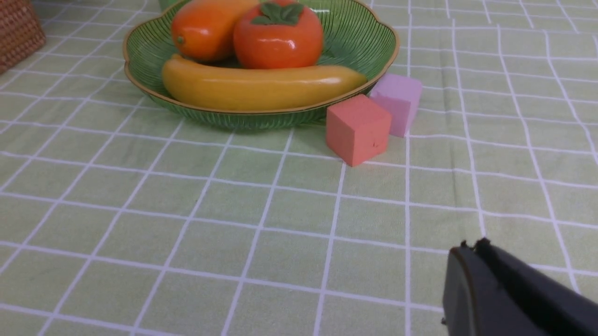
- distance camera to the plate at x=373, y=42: 424 mm
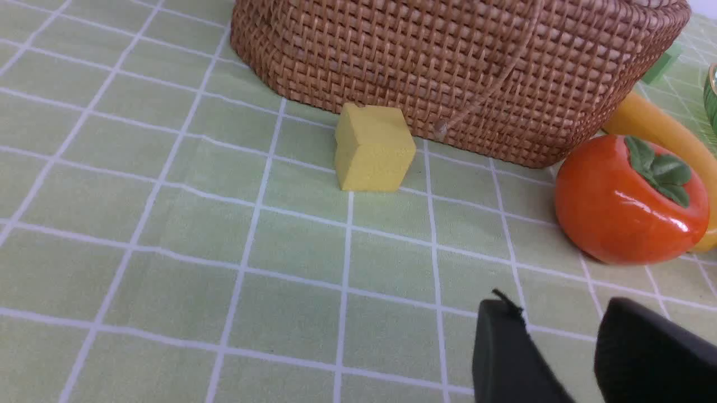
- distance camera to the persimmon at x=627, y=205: 269 mm
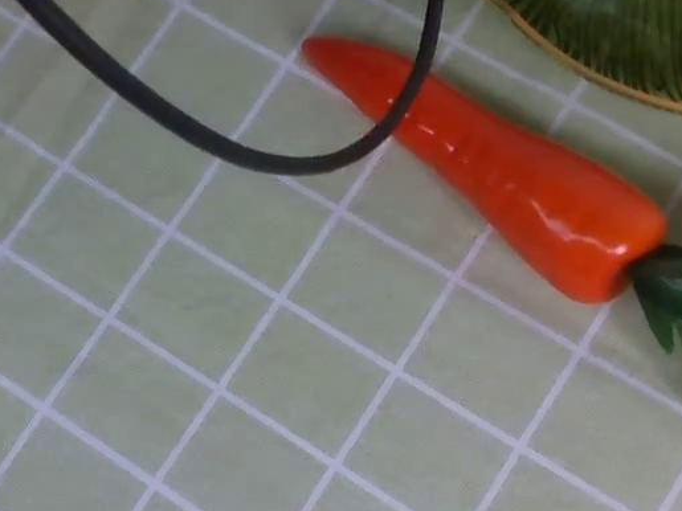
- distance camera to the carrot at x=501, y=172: 414 mm
